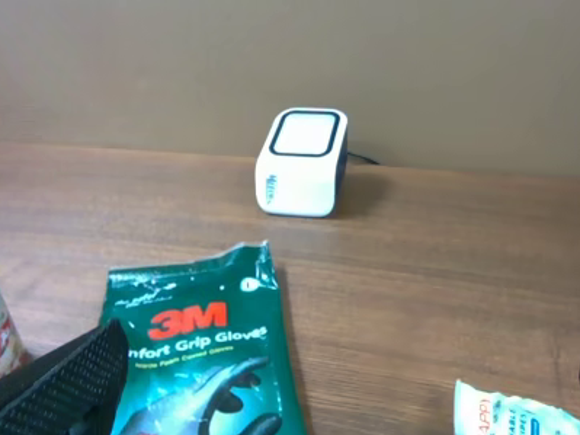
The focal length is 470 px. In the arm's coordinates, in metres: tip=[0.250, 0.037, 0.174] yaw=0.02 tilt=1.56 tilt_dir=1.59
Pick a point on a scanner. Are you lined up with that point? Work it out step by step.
Scanner: pixel (304, 162)
Going straight down, the gripper lands: below the picture
Gap right in the picture ~ -0.058 m
Gap up in the picture ~ 0.392 m
Picture right, in the arm's axes = (cos(yaw), sin(yaw)) = (cos(0.02), sin(0.02)) = (1.000, 0.020)
Picture up, in the arm's axes = (-sin(yaw), cos(yaw)) = (-0.020, 1.000)
Move = gap right * picture right + gap up * picture up = -0.058 * (1.000, 0.020) + 0.392 * (-0.020, 1.000) = (-0.066, 0.391) m
New position = tip + move = (0.250, 0.037) + (-0.066, 0.391) = (0.184, 0.428) m
Distance to move = sqrt((-0.066)**2 + 0.391**2) = 0.397 m
Lined up (within 0.02 m)? 0.397 >= 0.02, so no
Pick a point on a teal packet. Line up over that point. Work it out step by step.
Teal packet: pixel (202, 346)
Going straight down, the gripper lands: below the picture
Gap right in the picture ~ -0.108 m
Gap up in the picture ~ 0.172 m
Picture right, in the arm's axes = (cos(yaw), sin(yaw)) = (cos(0.02), sin(0.02)) = (1.000, 0.020)
Picture up, in the arm's axes = (-sin(yaw), cos(yaw)) = (-0.020, 1.000)
Move = gap right * picture right + gap up * picture up = -0.108 * (1.000, 0.020) + 0.172 * (-0.020, 1.000) = (-0.111, 0.170) m
New position = tip + move = (0.250, 0.037) + (-0.111, 0.170) = (0.139, 0.207) m
Distance to move = sqrt((-0.111)**2 + 0.170**2) = 0.203 m
Already lined up (within 0.02 m)? 0.203 >= 0.02, so no
